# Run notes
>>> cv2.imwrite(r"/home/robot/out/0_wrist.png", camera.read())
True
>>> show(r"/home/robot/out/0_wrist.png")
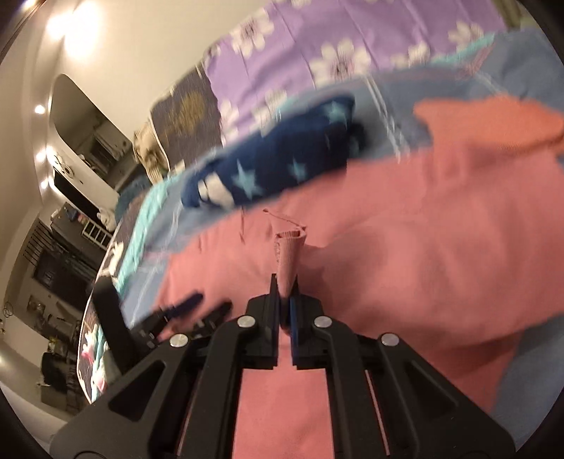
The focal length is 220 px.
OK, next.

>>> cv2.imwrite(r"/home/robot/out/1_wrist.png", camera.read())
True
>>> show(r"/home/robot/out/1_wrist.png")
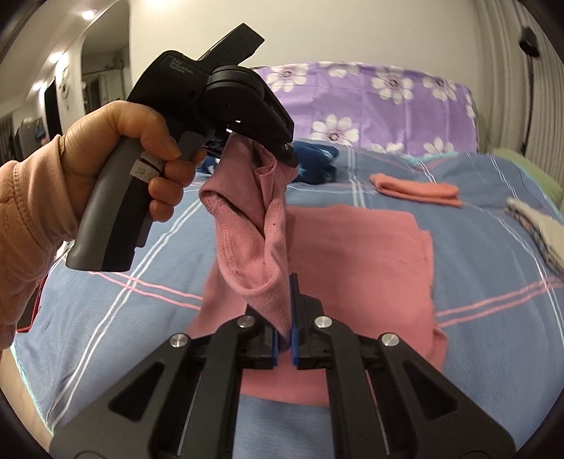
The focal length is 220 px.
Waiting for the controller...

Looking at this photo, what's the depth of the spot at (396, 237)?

approx. 26.2 centimeters

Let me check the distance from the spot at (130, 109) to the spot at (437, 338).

approx. 28.5 centimeters

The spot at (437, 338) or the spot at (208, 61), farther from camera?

the spot at (437, 338)

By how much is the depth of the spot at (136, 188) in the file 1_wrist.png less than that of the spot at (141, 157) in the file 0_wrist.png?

109.5 centimeters

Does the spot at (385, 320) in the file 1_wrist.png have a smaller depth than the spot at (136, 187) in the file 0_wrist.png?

yes

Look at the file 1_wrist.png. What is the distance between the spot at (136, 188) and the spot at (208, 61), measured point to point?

approx. 8.8 centimeters

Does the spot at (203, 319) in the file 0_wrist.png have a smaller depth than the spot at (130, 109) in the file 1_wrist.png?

no

